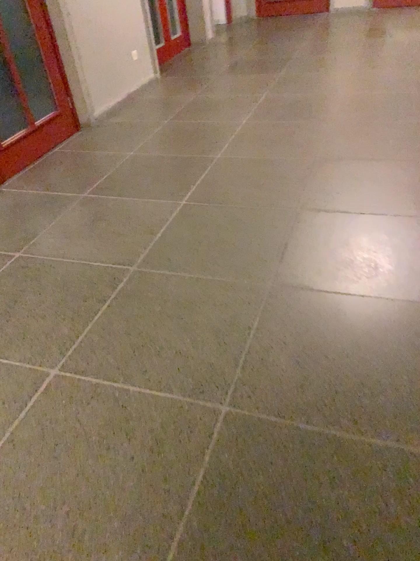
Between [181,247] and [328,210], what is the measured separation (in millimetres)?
830

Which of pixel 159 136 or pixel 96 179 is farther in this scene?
pixel 159 136

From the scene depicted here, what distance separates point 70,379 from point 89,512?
543 millimetres

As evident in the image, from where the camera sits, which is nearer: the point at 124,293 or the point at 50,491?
the point at 50,491

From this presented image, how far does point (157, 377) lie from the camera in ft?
5.62

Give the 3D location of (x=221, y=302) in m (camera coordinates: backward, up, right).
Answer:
(-2.00, -0.12, 0.05)

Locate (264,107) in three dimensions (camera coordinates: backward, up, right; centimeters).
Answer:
(-405, 146, 49)

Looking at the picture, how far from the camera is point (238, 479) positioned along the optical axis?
1.36 meters

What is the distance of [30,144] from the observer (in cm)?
347

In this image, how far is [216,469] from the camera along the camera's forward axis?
139cm

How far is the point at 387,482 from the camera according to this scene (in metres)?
1.30

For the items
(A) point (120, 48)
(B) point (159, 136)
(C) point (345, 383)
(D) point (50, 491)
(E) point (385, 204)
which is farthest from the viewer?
(A) point (120, 48)

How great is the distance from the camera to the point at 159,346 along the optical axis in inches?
72.4

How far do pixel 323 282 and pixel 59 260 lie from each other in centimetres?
135

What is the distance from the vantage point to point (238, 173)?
302 centimetres

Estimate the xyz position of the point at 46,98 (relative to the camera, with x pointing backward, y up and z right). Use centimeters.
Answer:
(-366, 139, -129)

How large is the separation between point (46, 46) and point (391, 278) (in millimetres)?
3101

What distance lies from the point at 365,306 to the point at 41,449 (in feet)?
4.32

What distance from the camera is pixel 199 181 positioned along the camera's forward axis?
2.98 meters

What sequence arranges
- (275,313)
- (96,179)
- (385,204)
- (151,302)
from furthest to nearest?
(96,179) > (385,204) > (151,302) > (275,313)

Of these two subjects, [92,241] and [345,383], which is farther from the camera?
[92,241]

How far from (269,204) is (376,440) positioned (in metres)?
1.55

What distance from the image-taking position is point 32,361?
1.85 metres
